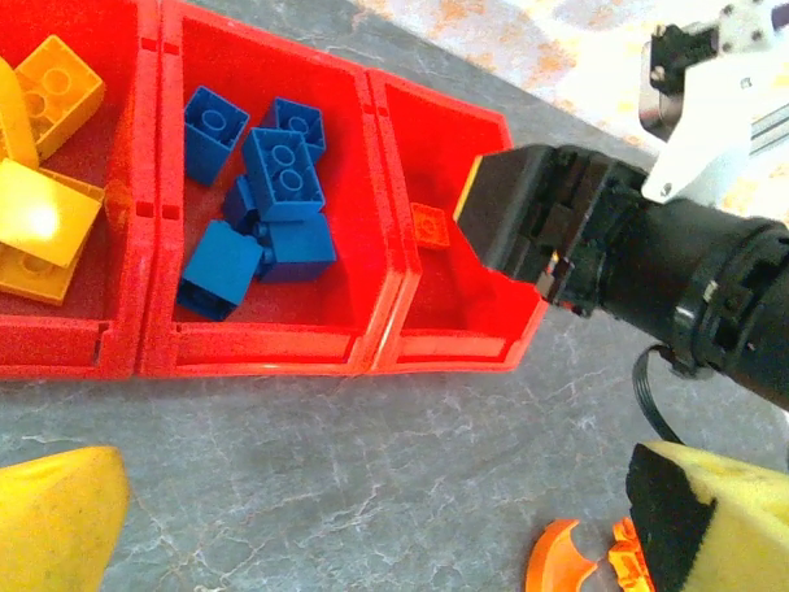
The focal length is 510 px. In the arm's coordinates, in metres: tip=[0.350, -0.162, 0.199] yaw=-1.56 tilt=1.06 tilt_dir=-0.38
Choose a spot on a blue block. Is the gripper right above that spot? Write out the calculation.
Blue block: at (219, 273)
Where the gripper would land: (151, 518)
Gap right in the image ≈ 0.004 m
Gap up in the image ≈ 0.112 m
Image right, in the arm's axes = (cos(yaw), sin(yaw)) = (cos(-1.56), sin(-1.56)) = (0.011, -1.000)
Image up, in the arm's axes = (-sin(yaw), cos(yaw)) = (1.000, 0.011)
Move = gap right × image right + gap up × image up = 0.004 × (0.011, -1.000) + 0.112 × (1.000, 0.011) = (0.112, -0.003) m
New position = tip + move = (0.350, -0.162) + (0.112, -0.003) = (0.462, -0.165) m
Distance to move = √(0.112² + (-0.003)²) = 0.112 m
Lined up (within 0.02 m)? 0.112 ≥ 0.02, so no
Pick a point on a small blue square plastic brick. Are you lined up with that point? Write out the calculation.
Small blue square plastic brick: at (291, 117)
Where the gripper would land: (151, 518)
Gap right in the image ≈ 0.030 m
Gap up in the image ≈ 0.227 m
Image right, in the arm's axes = (cos(yaw), sin(yaw)) = (cos(-1.56), sin(-1.56)) = (0.011, -1.000)
Image up, in the arm's axes = (-sin(yaw), cos(yaw)) = (1.000, 0.011)
Move = gap right × image right + gap up × image up = 0.030 × (0.011, -1.000) + 0.227 × (1.000, 0.011) = (0.227, -0.028) m
New position = tip + move = (0.350, -0.162) + (0.227, -0.028) = (0.577, -0.190) m
Distance to move = √(0.227² + (-0.028)²) = 0.229 m
Lined up (within 0.02 m)? 0.229 ≥ 0.02, so no
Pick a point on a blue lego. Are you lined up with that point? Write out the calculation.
Blue lego: at (300, 251)
Where the gripper would land: (151, 518)
Gap right in the image ≈ 0.046 m
Gap up in the image ≈ 0.139 m
Image right, in the arm's axes = (cos(yaw), sin(yaw)) = (cos(-1.56), sin(-1.56)) = (0.011, -1.000)
Image up, in the arm's axes = (-sin(yaw), cos(yaw)) = (1.000, 0.011)
Move = gap right × image right + gap up × image up = 0.046 × (0.011, -1.000) + 0.139 × (1.000, 0.011) = (0.140, -0.044) m
New position = tip + move = (0.350, -0.162) + (0.140, -0.044) = (0.490, -0.206) m
Distance to move = √(0.140² + (-0.044)²) = 0.147 m
Lined up (within 0.02 m)? 0.147 ≥ 0.02, so no
